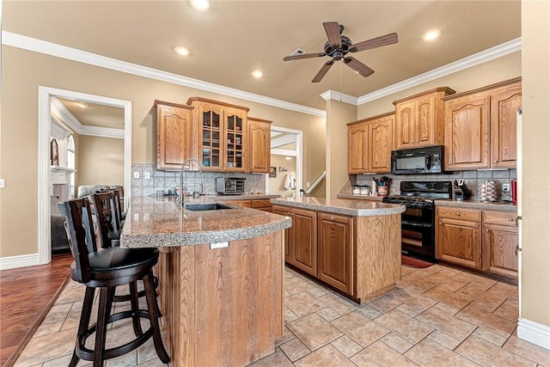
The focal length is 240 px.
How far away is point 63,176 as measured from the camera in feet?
19.2

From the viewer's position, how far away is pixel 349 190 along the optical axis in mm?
4953

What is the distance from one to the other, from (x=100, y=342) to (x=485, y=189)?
421 centimetres

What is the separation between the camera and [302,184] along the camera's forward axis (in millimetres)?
5473

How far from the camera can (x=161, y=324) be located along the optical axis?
186 cm

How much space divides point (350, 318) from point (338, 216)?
0.86m

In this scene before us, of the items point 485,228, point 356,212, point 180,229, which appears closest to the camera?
point 180,229

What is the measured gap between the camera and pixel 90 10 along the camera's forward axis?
2.49 m

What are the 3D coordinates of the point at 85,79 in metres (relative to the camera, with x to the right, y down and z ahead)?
(-2.64, -1.45, 3.33)

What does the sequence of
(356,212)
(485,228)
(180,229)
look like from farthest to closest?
1. (485,228)
2. (356,212)
3. (180,229)

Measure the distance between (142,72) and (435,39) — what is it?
13.5 ft

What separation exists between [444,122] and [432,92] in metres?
0.48

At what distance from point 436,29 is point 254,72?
2440 mm

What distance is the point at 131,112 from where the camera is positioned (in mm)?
3652

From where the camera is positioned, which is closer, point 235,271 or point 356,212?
point 235,271

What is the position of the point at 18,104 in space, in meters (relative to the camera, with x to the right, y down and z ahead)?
(-3.21, -0.99, 2.99)

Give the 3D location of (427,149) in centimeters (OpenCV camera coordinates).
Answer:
(232, -51, 364)

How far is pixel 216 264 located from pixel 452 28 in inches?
140

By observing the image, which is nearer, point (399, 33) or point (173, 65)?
point (399, 33)

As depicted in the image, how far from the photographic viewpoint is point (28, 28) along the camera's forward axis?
2.79 metres

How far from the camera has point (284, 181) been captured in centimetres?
1012

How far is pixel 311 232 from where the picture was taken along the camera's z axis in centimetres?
260
